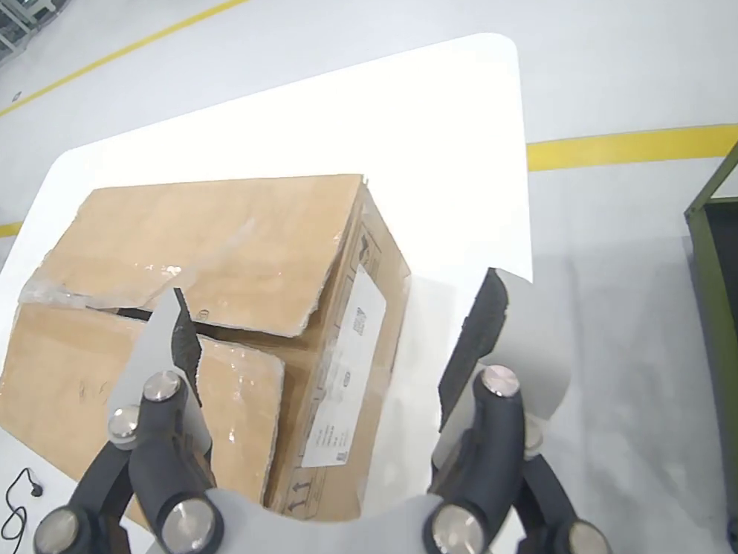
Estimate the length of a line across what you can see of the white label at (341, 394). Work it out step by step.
Actual span ~ 12.7 cm
Opposite edges: (322, 466), (372, 280)
Span in pixels = sqrt((372 - 322)**2 + (466 - 280)**2) = 193 px
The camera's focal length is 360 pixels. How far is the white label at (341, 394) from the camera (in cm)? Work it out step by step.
Depth = focal length * actual span / span in pixels = 360 * 12.7 / 193 = 23.7 cm
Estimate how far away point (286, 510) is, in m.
0.188
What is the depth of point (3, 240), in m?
2.097
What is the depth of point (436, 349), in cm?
33.6
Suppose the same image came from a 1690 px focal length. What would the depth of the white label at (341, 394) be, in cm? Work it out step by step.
Depth = focal length * actual span / span in pixels = 1690 * 12.7 / 193 = 111.2 cm
